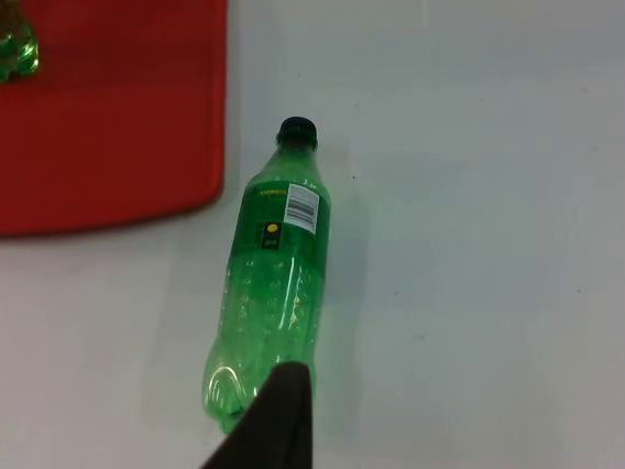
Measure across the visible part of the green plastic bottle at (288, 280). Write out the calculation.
True span ≈ 6.2 cm
Edges: (226, 267), (323, 288)
Span in the image = √((323 − 226)² + (288 − 267)²) = 99 px
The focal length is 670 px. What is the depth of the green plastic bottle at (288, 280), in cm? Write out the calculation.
Distance = focal length × true span / span in the image = 670 × 6.2 / 99 = 42.0 cm
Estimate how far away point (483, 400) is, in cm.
41.2
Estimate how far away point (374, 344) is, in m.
0.436
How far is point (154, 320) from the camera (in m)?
0.446
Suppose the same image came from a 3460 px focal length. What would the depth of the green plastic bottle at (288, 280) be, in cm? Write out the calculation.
Distance = focal length × true span / span in the image = 3460 × 6.2 / 99 = 216.7 cm
